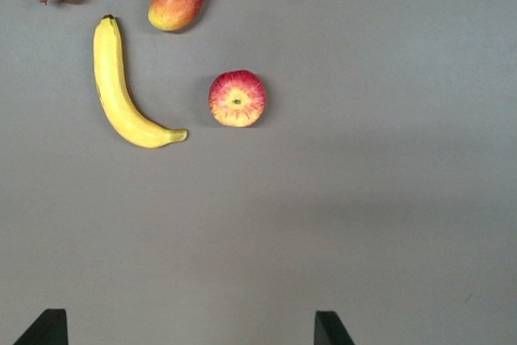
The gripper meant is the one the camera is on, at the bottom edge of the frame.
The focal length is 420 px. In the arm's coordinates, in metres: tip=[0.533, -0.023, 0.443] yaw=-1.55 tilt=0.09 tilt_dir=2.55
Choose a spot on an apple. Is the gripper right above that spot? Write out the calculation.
Apple: at (236, 92)
Where the gripper would land: (225, 166)
Gap right in the picture ≈ 0.017 m
Gap up in the picture ≈ 0.103 m
Picture right, in the arm's axes = (cos(yaw), sin(yaw)) = (cos(-1.55), sin(-1.55)) = (0.021, -1.000)
Picture up, in the arm's axes = (-sin(yaw), cos(yaw)) = (1.000, 0.021)
Move = gap right * picture right + gap up * picture up = 0.017 * (0.021, -1.000) + 0.103 * (1.000, 0.021) = (0.103, -0.015) m
New position = tip + move = (0.533, -0.023) + (0.103, -0.015) = (0.636, -0.038) m
Length of the move = sqrt(0.103^2 + (-0.015)^2) = 0.104 m
Lined up (within 0.02 m)? 0.104 >= 0.02, so no
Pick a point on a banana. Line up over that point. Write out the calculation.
Banana: at (128, 120)
Where the gripper would land: (225, 166)
Gap right in the picture ≈ -0.130 m
Gap up in the picture ≈ 0.070 m
Picture right, in the arm's axes = (cos(yaw), sin(yaw)) = (cos(-1.55), sin(-1.55)) = (0.021, -1.000)
Picture up, in the arm's axes = (-sin(yaw), cos(yaw)) = (1.000, 0.021)
Move = gap right * picture right + gap up * picture up = -0.130 * (0.021, -1.000) + 0.070 * (1.000, 0.021) = (0.067, 0.131) m
New position = tip + move = (0.533, -0.023) + (0.067, 0.131) = (0.600, 0.108) m
Length of the move = sqrt(0.067^2 + 0.131^2) = 0.147 m
Lined up to begin with (within 0.02 m)? 0.147 >= 0.02, so no
